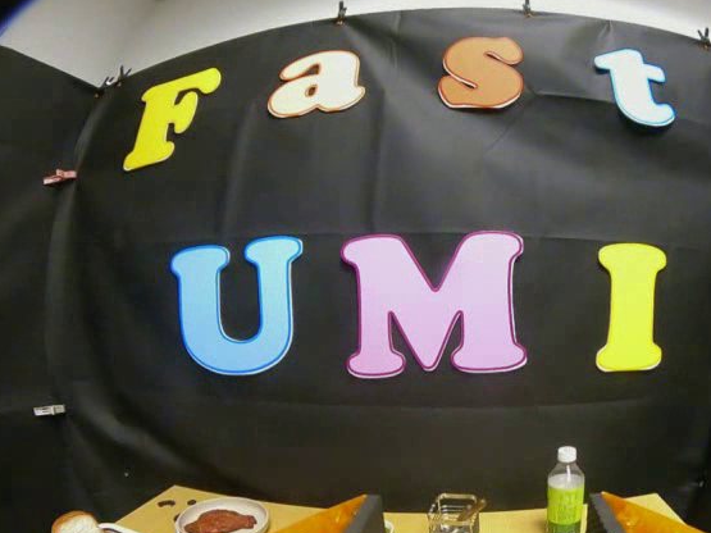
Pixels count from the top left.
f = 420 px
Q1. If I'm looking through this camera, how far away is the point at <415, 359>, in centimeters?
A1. 81.2

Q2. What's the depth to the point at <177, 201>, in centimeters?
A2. 100.2

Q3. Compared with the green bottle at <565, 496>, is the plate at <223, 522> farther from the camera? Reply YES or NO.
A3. YES

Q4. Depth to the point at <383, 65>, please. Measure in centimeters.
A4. 93.4

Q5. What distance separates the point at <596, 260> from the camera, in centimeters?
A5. 77.1

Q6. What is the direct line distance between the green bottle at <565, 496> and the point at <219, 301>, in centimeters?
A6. 82.0

